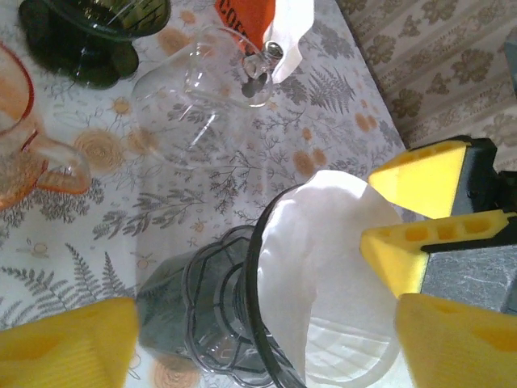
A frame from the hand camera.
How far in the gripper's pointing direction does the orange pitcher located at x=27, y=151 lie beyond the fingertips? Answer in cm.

10.0 cm.

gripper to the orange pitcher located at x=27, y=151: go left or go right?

Left.

